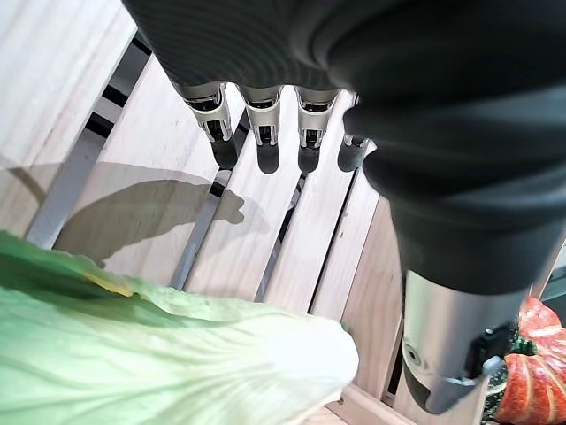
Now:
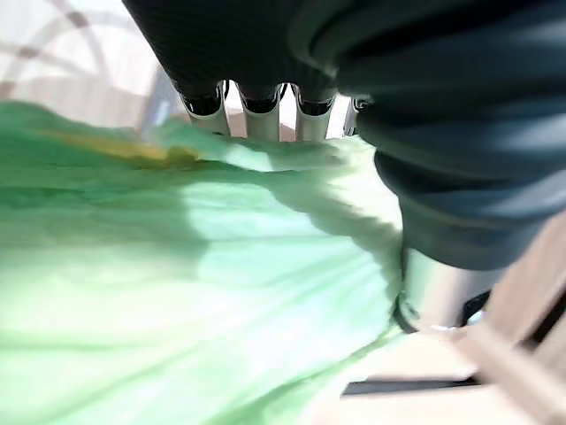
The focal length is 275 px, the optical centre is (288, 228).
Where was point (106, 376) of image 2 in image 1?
out of view
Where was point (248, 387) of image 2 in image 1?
out of view
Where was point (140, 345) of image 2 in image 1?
out of view
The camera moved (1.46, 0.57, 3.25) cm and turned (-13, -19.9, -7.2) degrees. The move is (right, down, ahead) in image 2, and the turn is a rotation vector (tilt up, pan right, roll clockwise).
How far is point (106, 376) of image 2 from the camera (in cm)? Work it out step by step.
In image 1: out of view, so can't triangulate
Depth ≈ 8.2 cm
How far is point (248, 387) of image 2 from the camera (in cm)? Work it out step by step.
In image 1: out of view, so can't triangulate
Depth ≈ 9.2 cm
